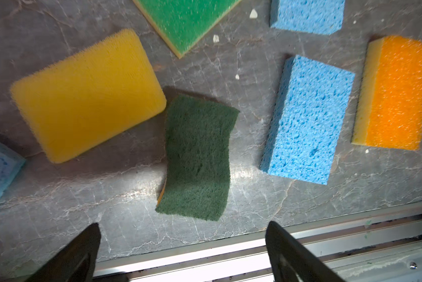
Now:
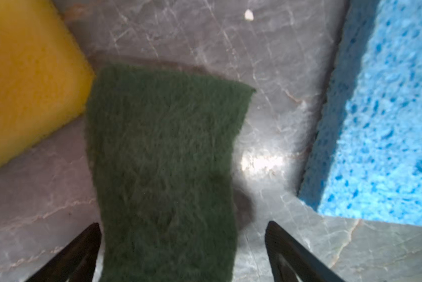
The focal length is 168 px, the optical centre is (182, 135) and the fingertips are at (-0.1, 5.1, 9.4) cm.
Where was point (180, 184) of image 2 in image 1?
[206, 151]
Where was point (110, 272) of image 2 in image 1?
[167, 197]
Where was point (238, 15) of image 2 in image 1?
[232, 76]
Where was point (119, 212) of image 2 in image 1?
[176, 163]
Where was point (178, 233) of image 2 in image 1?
[202, 176]
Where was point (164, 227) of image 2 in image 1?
[196, 173]
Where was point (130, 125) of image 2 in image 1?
[185, 122]
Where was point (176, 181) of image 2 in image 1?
[204, 150]
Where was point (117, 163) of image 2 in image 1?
[178, 139]
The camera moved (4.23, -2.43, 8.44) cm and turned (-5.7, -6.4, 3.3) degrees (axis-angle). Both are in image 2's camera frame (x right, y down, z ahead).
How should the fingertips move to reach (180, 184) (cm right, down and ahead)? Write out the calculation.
In image 1: (206, 151)
Lens distortion: small
With the camera's turn undone = (206, 151) rotated by (5.7, 6.4, -3.3) degrees = (226, 132)
Parallax in y = 132 - 184 = -52 px
Pixels from centre = 132 - 135 = -3 px
Depth = (focal length * move down - pixels from centre * move ahead) / parallax = (168 * (-2.43) - (-3) * 8.44) / (-52) = (-408.24 - (-25.32)) / (-52) = -382.92 / (-52) = 7.4 cm
Right of the camera: about -0.1 cm
Down from the camera: about 2.0 cm
Offset = (right, down, depth) - fingertips = (-0.1, 2.0, 7.4) - (-0.1, 5.1, 9.4) = (0.0, -3.1, -2.0) cm
Would closing now pinch that exact spot? no
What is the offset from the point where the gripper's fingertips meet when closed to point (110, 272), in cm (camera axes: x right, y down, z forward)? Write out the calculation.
In image 1: (167, 197)
Lens distortion: small
With the camera's turn undone = (167, 197) rotated by (5.7, 6.4, -3.3) degrees = (189, 179)
Parallax in y = 179 - 272 = -93 px
Pixels from centre = 179 - 135 = 44 px
Depth = (focal length * move down - pixels from centre * move ahead) / parallax = (168 * (-2.43) - 44 * 8.44) / (-93) = (-408.24 - 371.36) / (-93) = -779.6 / (-93) = 8.4 cm
Right of the camera: about -3.6 cm
Down from the camera: about 6.4 cm
Offset = (right, down, depth) - fingertips = (-3.6, 6.4, 8.4) - (-0.1, 5.1, 9.4) = (-3.5, 1.3, -1.0) cm
Would closing now pinch that exact spot? maybe
